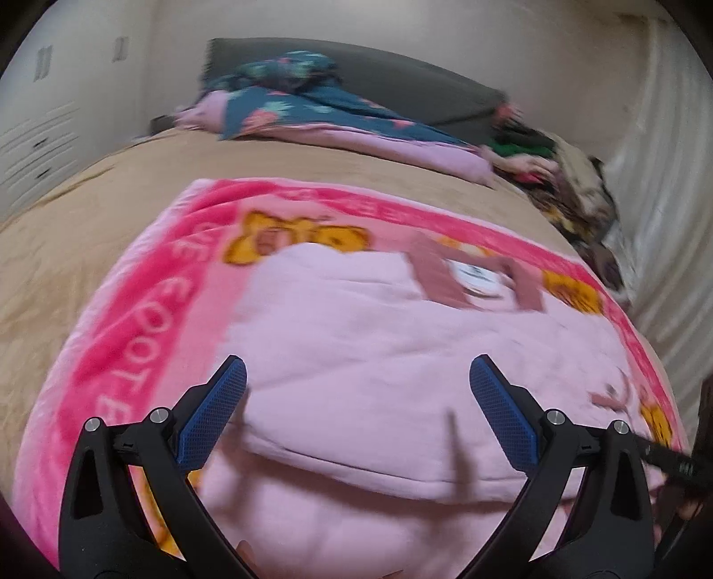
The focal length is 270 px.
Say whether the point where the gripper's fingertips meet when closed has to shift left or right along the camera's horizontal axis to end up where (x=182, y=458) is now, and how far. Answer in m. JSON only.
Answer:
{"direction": "left", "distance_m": 0.048}

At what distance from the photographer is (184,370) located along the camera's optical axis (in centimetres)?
20.2

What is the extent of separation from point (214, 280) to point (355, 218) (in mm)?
278

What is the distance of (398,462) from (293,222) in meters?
0.40

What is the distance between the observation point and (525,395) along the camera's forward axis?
0.08 metres

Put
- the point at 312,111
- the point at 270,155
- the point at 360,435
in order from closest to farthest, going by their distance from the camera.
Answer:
the point at 360,435 < the point at 270,155 < the point at 312,111

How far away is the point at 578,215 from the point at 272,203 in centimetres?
182.7

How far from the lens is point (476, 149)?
3.745 ft

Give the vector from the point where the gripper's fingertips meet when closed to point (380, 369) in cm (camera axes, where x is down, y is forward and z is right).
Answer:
(1.2, 1.4, 1.4)

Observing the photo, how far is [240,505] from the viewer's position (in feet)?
0.38

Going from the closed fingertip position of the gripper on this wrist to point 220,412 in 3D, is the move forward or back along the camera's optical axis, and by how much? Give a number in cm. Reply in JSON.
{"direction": "back", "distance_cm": 4.9}

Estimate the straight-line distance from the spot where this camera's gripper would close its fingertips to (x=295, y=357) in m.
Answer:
0.03

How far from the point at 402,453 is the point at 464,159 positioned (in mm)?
1240

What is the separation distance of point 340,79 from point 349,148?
903 mm

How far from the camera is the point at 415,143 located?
105.8 centimetres

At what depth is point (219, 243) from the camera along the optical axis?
35.1 cm

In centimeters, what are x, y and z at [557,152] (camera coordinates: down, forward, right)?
(-86.1, 129.1, 132.3)

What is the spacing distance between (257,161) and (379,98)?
47.89 inches

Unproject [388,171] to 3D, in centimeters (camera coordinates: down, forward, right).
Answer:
(-39.0, 89.6, 11.1)

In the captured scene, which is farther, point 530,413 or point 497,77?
point 497,77

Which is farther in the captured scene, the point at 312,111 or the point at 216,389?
the point at 312,111

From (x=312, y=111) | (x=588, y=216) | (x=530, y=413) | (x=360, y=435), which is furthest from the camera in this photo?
(x=588, y=216)

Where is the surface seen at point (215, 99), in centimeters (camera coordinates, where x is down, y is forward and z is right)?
(-89.6, 98.2, -68.3)

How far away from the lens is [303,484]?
13.6cm

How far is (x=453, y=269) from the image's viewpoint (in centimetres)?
37.9

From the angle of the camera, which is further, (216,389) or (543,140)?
(543,140)

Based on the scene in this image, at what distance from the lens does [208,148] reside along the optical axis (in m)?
0.82
